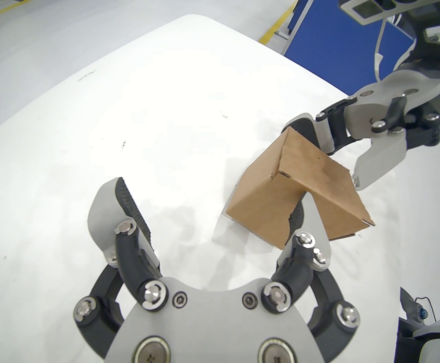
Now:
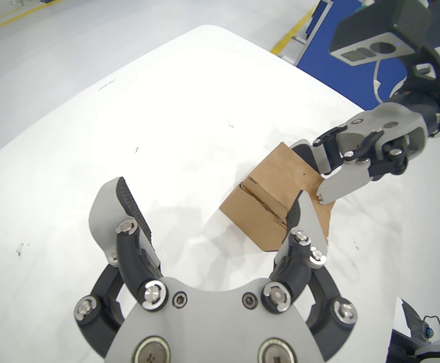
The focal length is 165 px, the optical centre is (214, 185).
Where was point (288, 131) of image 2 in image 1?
[280, 120]
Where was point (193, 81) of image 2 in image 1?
[181, 72]
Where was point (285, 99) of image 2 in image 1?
[277, 90]
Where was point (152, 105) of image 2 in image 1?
[138, 96]
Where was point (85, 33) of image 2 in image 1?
[62, 29]
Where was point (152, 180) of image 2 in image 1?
[143, 178]
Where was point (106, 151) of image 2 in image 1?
[89, 148]
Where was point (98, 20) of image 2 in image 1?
[76, 15]
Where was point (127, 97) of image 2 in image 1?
[109, 88]
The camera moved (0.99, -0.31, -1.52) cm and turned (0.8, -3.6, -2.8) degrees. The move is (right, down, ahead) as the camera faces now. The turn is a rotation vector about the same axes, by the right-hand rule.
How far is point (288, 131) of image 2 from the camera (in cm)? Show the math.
Match in image 1: (280, 120)
Lens distortion: small
With the camera's turn undone = (280, 120) rotated by (-0.8, 3.6, 2.8) degrees = (295, 124)
Shift in x = 295 - 288 = 7 px, too small to triangulate
Depth by eye ≈ 31.0 cm
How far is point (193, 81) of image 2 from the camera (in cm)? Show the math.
Match in image 1: (181, 72)
Lens distortion: small
With the camera's turn undone = (181, 72) rotated by (-0.8, 3.6, 2.8) degrees = (197, 75)
Shift in y = 75 - 81 = -6 px, too small to triangulate
Depth by eye ≈ 31.5 cm
